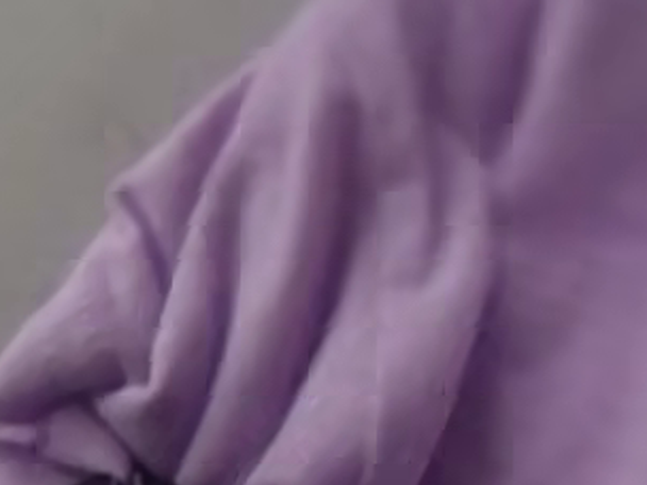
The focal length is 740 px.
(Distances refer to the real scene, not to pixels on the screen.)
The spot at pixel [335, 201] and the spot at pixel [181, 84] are 4 cm apart.
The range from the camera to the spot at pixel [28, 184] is 13 cm.
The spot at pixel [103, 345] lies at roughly 12 cm from the camera.
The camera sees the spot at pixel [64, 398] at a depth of 12 cm.
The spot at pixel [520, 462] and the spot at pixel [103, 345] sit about 8 cm from each other.
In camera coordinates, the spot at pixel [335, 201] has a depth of 12 cm.
